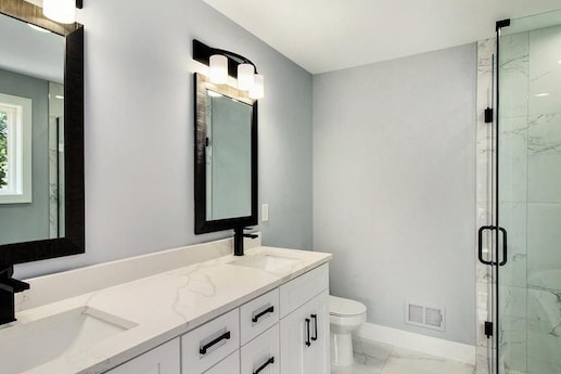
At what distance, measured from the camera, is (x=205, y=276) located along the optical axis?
147 centimetres

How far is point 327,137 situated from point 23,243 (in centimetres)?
243

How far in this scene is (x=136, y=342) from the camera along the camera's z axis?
82 cm

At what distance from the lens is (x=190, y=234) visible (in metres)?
1.76

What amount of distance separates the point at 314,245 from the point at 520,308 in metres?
1.58

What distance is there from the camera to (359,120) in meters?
2.87

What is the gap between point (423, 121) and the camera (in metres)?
2.62

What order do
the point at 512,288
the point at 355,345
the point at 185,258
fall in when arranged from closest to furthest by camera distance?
the point at 185,258
the point at 512,288
the point at 355,345

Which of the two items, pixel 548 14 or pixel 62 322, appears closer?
pixel 62 322

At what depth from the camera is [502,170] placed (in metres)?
2.06

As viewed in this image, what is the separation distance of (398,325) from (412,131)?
1.60 metres

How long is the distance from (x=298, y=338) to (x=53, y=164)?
53.3 inches

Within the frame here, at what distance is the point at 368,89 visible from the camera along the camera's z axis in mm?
2839

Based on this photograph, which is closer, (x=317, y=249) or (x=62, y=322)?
(x=62, y=322)

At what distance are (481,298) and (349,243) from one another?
3.40 feet

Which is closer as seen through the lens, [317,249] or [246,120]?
[246,120]

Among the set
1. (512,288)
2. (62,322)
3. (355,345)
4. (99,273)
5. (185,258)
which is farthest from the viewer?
(355,345)

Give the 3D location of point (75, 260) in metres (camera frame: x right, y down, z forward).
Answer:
(-0.82, 0.29, 1.24)

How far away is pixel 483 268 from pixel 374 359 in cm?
105

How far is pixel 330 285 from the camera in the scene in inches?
116

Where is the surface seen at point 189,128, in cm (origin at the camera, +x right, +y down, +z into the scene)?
(-50, -32, 177)

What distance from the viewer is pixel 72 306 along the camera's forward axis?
109 centimetres

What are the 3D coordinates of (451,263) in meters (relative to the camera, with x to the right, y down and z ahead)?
(1.31, 0.59, 2.50)
